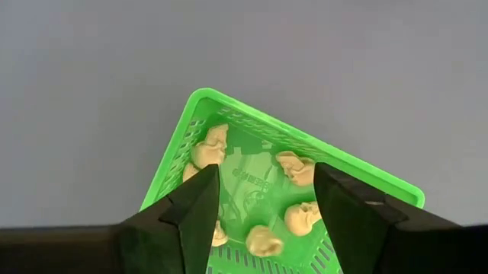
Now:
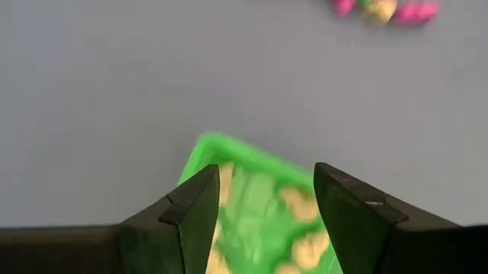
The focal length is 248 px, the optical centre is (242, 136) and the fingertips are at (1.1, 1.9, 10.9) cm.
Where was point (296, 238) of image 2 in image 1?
[291, 205]
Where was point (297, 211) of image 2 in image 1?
[294, 178]
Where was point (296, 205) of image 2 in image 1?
[294, 173]
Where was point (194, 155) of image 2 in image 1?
[187, 113]
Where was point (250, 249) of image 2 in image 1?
[246, 216]
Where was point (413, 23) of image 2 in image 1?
out of view
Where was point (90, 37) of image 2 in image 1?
out of view
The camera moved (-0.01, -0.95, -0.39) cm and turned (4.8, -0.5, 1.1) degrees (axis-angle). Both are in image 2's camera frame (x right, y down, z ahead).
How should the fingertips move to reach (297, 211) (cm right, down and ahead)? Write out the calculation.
Same point in image 1: (294, 178)
Lens distortion: small
Without the rotation = (294, 178) rotated by (-4.8, 0.5, -1.1) degrees = (298, 199)
Shift in y = 199 - 211 = -12 px
Pixels from centre = 199 - 136 = 63 px
Depth = (focal length * move down - pixels from centre * move ahead) / shift = (248 * (-0.95) - 63 * (-0.39)) / (-12) = (-235.6 - (-24.57)) / (-12) = -211.03 / (-12) = 17.6 cm
Right of the camera = (x - centre x) * depth / focal length = (297 - 242) * 17.6 / 248 = 3.9 cm
Down from the camera = (y - centre y) * depth / focal length = (211 - 136) * 17.6 / 248 = 5.3 cm
Offset = (right, down, depth) - fingertips = (3.9, 5.3, 17.6) - (1.1, 1.9, 10.9) = (2.8, 3.4, 6.7) cm
Would closing now pinch that exact spot? no
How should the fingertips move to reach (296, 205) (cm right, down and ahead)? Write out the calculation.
Same point in image 1: (294, 173)
Lens distortion: small
Without the rotation = (294, 173) rotated by (-4.8, 0.5, -1.1) degrees = (298, 194)
Shift in y = 194 - 205 = -11 px
Pixels from centre = 194 - 136 = 58 px
Depth = (focal length * move down - pixels from centre * move ahead) / shift = (248 * (-0.95) - 58 * (-0.39)) / (-11) = (-235.6 - (-22.62)) / (-11) = -212.98 / (-11) = 19.4 cm
Right of the camera = (x - centre x) * depth / focal length = (296 - 242) * 19.4 / 248 = 4.2 cm
Down from the camera = (y - centre y) * depth / focal length = (205 - 136) * 19.4 / 248 = 5.4 cm
Offset = (right, down, depth) - fingertips = (4.2, 5.4, 19.4) - (1.1, 1.9, 10.9) = (3.1, 3.5, 8.5) cm
Would closing now pinch that exact spot? no
